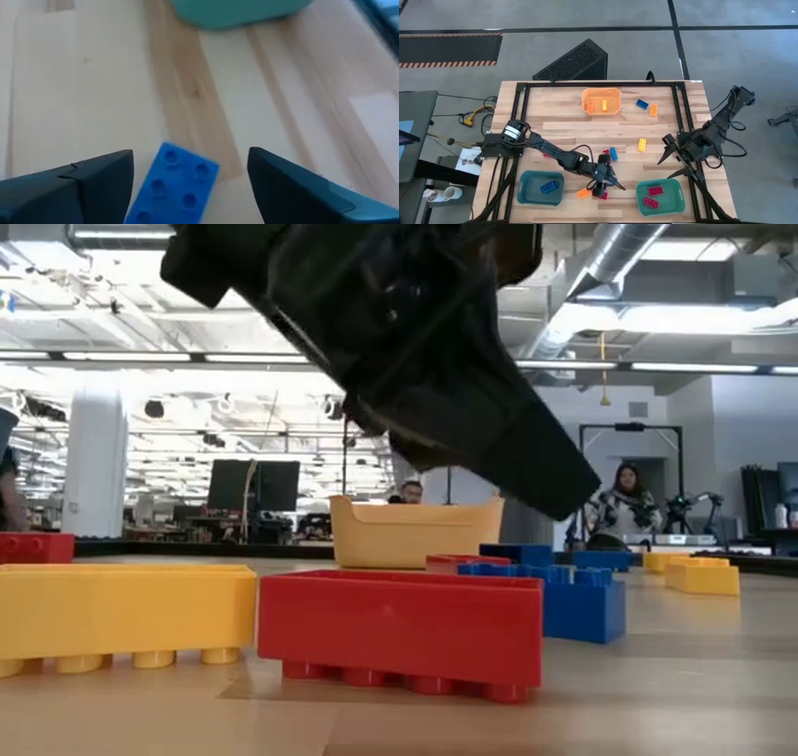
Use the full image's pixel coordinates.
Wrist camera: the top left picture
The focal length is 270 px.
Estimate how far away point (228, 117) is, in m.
0.17
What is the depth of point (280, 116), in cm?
16.9
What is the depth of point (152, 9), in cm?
20.9
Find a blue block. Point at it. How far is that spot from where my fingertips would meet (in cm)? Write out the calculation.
Where the fingertips would meet: at (191, 160), depth ≈ 11.0 cm
Blue block: at (167, 203), depth ≈ 13.0 cm
Forward = object depth - fingertip depth = 13.0 - 11.0 = 2.0 cm
Right of the fingertips ≈ -0.9 cm
Down from the fingertips ≈ 2.4 cm
Total distance = √(forward² + right² + down²) = √(2.0² + (-0.9)² + 2.4²) = 3.3 cm
